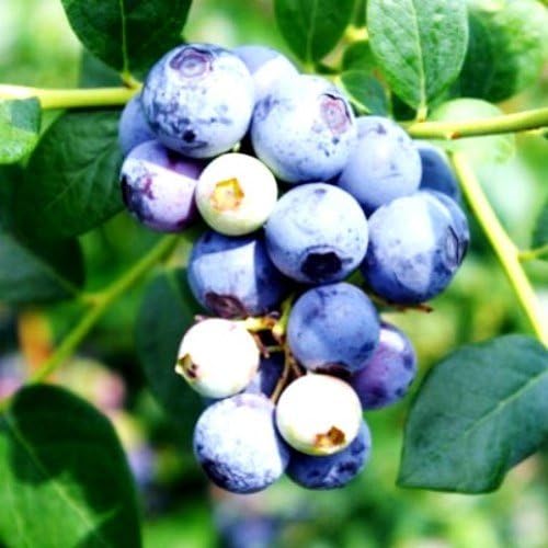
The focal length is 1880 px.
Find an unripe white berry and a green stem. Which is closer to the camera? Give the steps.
Unripe white berry: at (319, 414), depth ≈ 25.1 cm
Green stem: at (103, 306), depth ≈ 33.6 cm
Comparison: 25.1 < 33.6
Answer: unripe white berry
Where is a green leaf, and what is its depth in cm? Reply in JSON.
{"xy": [164, 344], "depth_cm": 35.4}
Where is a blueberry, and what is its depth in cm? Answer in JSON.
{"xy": [198, 100], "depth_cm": 25.3}
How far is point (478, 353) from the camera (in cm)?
28.9
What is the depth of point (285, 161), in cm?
25.3
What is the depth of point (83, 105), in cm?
28.9
